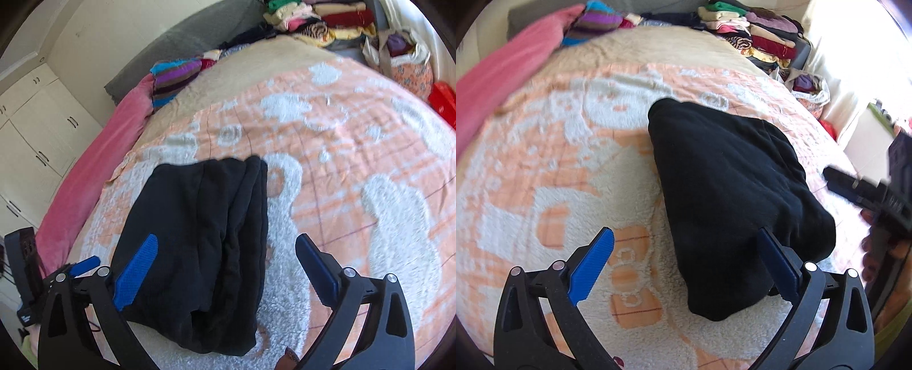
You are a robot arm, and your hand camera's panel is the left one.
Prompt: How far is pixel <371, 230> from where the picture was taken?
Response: 11.5cm

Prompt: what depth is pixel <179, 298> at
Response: 12.1cm

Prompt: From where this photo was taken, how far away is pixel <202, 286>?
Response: 13.3cm

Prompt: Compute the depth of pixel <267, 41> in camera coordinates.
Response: 92.2cm

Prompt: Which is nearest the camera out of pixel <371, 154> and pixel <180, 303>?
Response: pixel <180, 303>

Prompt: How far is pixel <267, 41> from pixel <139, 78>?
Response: 146.2cm

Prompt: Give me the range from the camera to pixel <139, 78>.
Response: 155.7cm

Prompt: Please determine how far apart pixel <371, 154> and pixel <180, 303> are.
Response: 25.6cm

